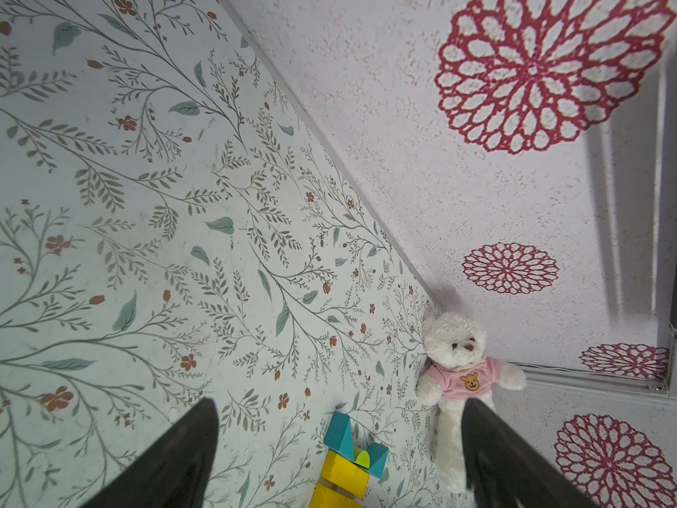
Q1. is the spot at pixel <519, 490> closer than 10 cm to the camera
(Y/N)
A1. Y

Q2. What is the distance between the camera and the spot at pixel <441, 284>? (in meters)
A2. 0.703 m

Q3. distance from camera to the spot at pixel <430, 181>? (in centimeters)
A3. 48.2 cm

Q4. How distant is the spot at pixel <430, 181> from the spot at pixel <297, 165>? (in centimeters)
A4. 22.8 cm

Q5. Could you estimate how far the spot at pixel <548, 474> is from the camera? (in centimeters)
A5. 6.3 cm

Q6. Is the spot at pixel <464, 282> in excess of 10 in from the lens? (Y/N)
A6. Y

